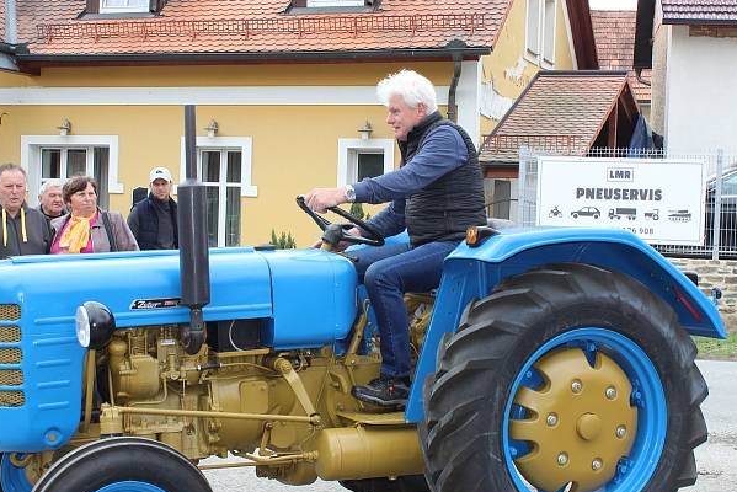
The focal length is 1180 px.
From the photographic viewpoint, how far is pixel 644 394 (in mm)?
4803

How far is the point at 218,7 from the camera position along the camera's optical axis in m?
18.2

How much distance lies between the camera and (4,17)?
18.7m

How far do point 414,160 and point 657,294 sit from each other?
122cm

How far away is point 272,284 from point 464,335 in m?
0.78

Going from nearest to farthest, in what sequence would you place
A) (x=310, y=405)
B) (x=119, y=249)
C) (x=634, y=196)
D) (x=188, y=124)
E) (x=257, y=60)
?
(x=188, y=124)
(x=310, y=405)
(x=119, y=249)
(x=634, y=196)
(x=257, y=60)

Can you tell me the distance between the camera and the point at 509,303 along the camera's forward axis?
4.50 meters

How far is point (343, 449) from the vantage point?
15.1ft

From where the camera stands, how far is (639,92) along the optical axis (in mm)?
29538

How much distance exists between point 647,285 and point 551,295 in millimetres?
699

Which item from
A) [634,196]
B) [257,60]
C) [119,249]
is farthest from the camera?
[257,60]

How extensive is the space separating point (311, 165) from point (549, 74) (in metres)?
5.22

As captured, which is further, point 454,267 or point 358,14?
point 358,14

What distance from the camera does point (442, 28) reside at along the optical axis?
16584 millimetres

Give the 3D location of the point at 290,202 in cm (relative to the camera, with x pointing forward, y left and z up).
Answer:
(1747, 115, 65)

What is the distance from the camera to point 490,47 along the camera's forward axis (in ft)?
52.4

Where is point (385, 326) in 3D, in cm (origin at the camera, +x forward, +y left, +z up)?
(470, -7, -32)

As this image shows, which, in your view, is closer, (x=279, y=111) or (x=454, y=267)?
(x=454, y=267)

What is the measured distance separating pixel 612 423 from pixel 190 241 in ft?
6.04

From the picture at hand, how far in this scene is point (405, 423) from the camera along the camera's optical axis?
4717mm

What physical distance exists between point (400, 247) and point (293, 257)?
0.59m

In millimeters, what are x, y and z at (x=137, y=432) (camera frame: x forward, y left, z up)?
(4428, 871, -702)

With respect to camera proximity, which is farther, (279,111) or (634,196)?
(279,111)
